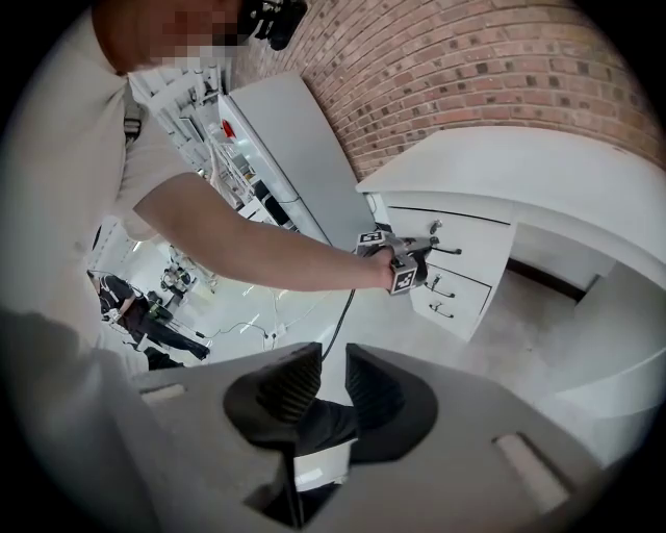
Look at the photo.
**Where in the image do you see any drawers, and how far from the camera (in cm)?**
<458, 280>, 38.7 cm

